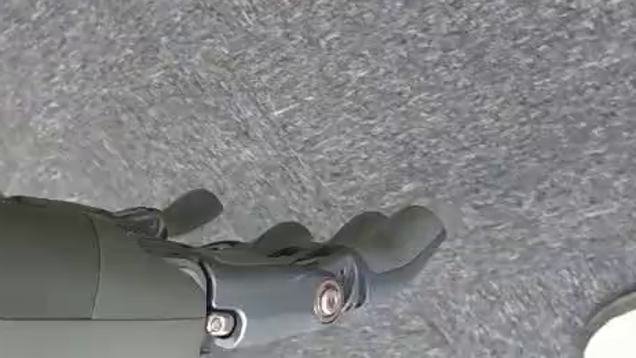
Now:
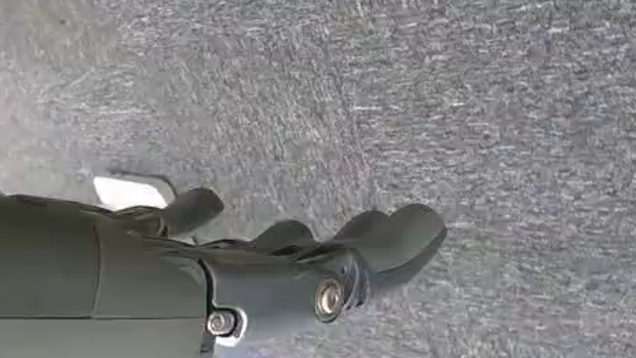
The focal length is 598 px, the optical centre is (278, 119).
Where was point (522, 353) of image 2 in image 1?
[507, 290]
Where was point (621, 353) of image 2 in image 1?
[589, 249]
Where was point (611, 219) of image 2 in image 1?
[532, 126]
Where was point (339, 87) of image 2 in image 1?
[254, 99]
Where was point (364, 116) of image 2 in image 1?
[286, 118]
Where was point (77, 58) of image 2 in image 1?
[0, 169]
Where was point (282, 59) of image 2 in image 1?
[194, 93]
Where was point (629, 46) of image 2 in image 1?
out of view
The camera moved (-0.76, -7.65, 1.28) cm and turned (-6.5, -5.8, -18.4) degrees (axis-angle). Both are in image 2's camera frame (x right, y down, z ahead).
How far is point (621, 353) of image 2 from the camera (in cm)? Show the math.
In image 1: (589, 249)
Lens distortion: small
Without the rotation = (589, 249) rotated by (6.5, 5.8, 18.4) degrees = (610, 289)
Disparity in y = 289 − 353 = -64 px
Pixels from centre = 289 − 119 = 170 px
Depth = (focal length × move down − pixels from centre × move ahead) ÷ disparity = (598 × (-7.65) − 170 × 1.28) ÷ (-64) = (-4574.7 − 217.6) ÷ (-64) = -4792.3 ÷ (-64) = 74.9 cm
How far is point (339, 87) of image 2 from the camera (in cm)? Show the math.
In image 1: (254, 99)
Lens distortion: small
Without the rotation = (254, 99) rotated by (6.5, 5.8, 18.4) degrees = (332, 35)
Disparity in y = 35 − 87 = -52 px
Pixels from centre = 35 − 119 = -84 px
Depth = (focal length × move down − pixels from centre × move ahead) ÷ disparity = (598 × (-7.65) − (-84) × 1.28) ÷ (-52) = (-4574.7 − (-107.52)) ÷ (-52) = -4467.18 ÷ (-52) = 85.9 cm
